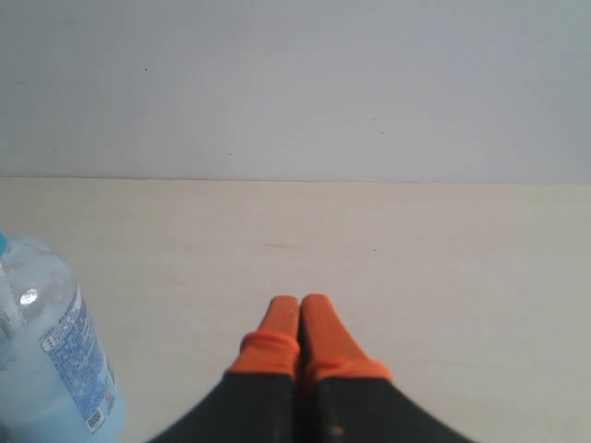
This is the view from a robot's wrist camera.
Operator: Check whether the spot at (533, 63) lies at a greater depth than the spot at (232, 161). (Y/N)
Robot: N
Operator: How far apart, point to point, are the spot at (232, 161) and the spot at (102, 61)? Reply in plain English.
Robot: Somewhere around 20.4 cm.
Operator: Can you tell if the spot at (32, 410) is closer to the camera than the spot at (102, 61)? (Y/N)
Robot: Y
